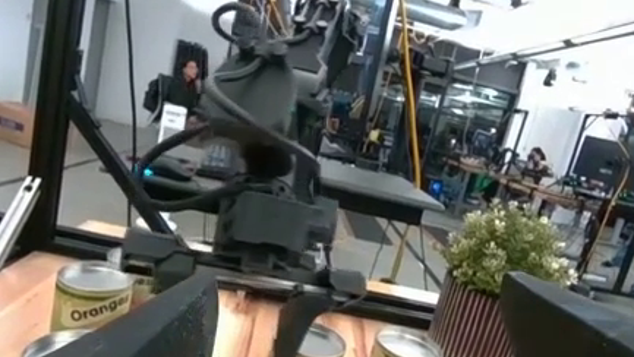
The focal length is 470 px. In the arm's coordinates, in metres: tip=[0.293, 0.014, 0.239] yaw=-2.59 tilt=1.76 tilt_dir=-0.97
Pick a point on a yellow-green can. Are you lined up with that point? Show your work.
Yellow-green can: pixel (92, 284)
Where the gripper would land if lowered straight down: below the image
Gap right in the image ≈ -0.182 m
Gap up in the image ≈ 0.298 m
Image right, in the arm's axes = (cos(yaw), sin(yaw)) = (cos(-2.59), sin(-2.59)) = (-0.852, -0.524)
Image up, in the arm's axes = (-sin(yaw), cos(yaw)) = (0.524, -0.852)
Move = gap right · image right + gap up · image up = -0.182 · (-0.852, -0.524) + 0.298 · (0.524, -0.852) = (0.311, -0.159) m
Target = tip + move = (0.293, 0.014) + (0.311, -0.159) = (0.604, -0.145) m
Length of the move = √(0.311² + (-0.159)²) = 0.349 m
Lined up (within 0.02 m)? 0.349 ≥ 0.02, so no
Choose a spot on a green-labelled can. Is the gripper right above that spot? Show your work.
Green-labelled can: pixel (404, 351)
Where the gripper would land if lowered straight down: below the image
Gap right in the image ≈ 0.109 m
Gap up in the image ≈ 0.311 m
Image right, in the arm's axes = (cos(yaw), sin(yaw)) = (cos(-2.59), sin(-2.59)) = (-0.852, -0.524)
Image up, in the arm's axes = (-sin(yaw), cos(yaw)) = (0.524, -0.852)
Move = gap right · image right + gap up · image up = 0.109 · (-0.852, -0.524) + 0.311 · (0.524, -0.852) = (0.070, -0.322) m
Target = tip + move = (0.293, 0.014) + (0.070, -0.322) = (0.363, -0.308) m
Length of the move = √(0.070² + (-0.322)²) = 0.330 m
Lined up (within 0.02 m)? 0.330 ≥ 0.02, so no
